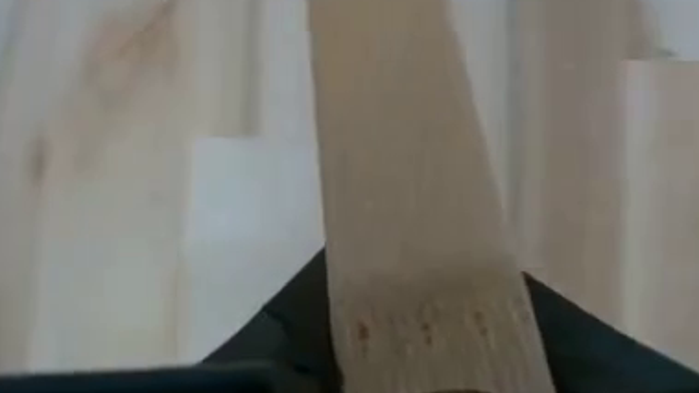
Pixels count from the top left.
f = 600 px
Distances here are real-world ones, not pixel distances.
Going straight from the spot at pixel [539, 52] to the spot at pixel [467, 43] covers 2.2 cm.
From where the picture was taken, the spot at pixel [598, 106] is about 17.5 cm away.
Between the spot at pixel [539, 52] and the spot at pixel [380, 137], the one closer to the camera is the spot at pixel [380, 137].
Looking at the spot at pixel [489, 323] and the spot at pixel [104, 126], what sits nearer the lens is the spot at pixel [489, 323].
